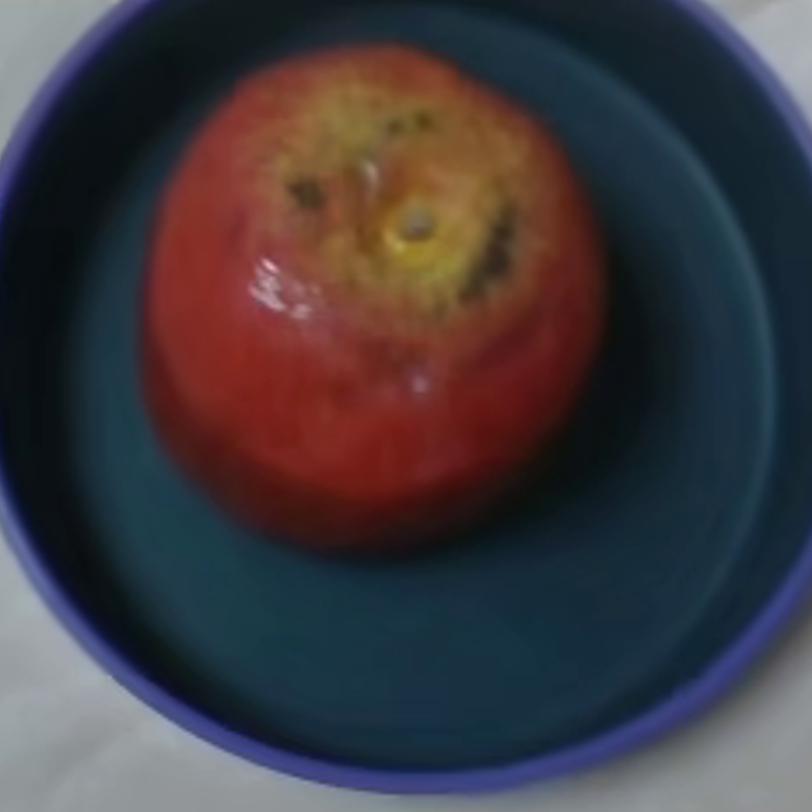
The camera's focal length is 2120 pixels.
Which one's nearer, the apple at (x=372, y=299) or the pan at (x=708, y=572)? apple
